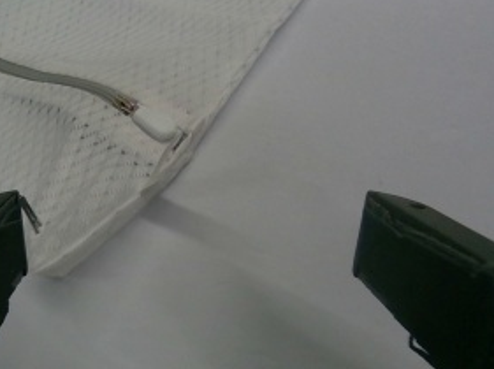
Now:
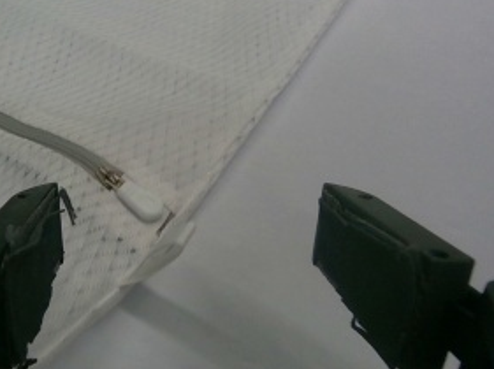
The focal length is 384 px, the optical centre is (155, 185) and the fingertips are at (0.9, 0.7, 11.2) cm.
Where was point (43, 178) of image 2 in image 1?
[64, 112]
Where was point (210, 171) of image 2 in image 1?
[218, 96]
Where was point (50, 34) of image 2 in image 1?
out of view
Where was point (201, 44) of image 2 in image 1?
out of view
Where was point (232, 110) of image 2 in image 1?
[236, 42]
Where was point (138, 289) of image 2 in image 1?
[156, 199]
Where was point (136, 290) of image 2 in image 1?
[155, 201]
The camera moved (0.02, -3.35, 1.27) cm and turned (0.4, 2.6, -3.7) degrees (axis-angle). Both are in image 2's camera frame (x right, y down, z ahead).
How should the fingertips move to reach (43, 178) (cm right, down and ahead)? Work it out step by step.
Same point in image 1: (64, 112)
Lens distortion: small
Corrected for the turn = (64, 112) rotated by (-0.4, -2.6, 3.7) degrees = (50, 108)
Disparity in y = 108 - 178 = -70 px
Pixels from centre = 108 - 185 = -77 px
Depth = (focal length * move down - pixels from centre * move ahead) / disparity = (384 * (-3.35) - (-77) * 1.27) / (-70) = (-1286.4 - (-97.79)) / (-70) = -1188.61 / (-70) = 17.0 cm
Right of the camera = (x - centre x) * depth / focal length = (43 - 155) * 17.0 / 384 = -5.0 cm
Down from the camera = (y - centre y) * depth / focal length = (178 - 185) * 17.0 / 384 = -0.3 cm
From the fingertips = (right, down, depth) - fingertips = (-5.0, -0.3, 17.0) - (0.9, 0.7, 11.2) = (-5.9, -1.0, 5.8) cm
Between the fingers? no
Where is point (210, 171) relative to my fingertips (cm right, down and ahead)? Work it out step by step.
Same point in image 1: (218, 96)
Lens distortion: small
Corrected for the turn = (218, 96) rotated by (-0.4, -2.6, 3.7) degrees = (206, 103)
Disparity in y = 103 - 171 = -68 px
Pixels from centre = 103 - 185 = -82 px
Depth = (focal length * move down - pixels from centre * move ahead) / disparity = (384 * (-3.35) - (-82) * 1.27) / (-68) = (-1286.4 - (-104.14)) / (-68) = -1182.26 / (-68) = 17.4 cm
Right of the camera = (x - centre x) * depth / focal length = (210 - 155) * 17.4 / 384 = 2.5 cm
Down from the camera = (y - centre y) * depth / focal length = (171 - 185) * 17.4 / 384 = -0.6 cm
From the fingertips = (right, down, depth) - fingertips = (2.5, -0.6, 17.4) - (0.9, 0.7, 11.2) = (1.6, -1.3, 6.2) cm
Between the fingers? no
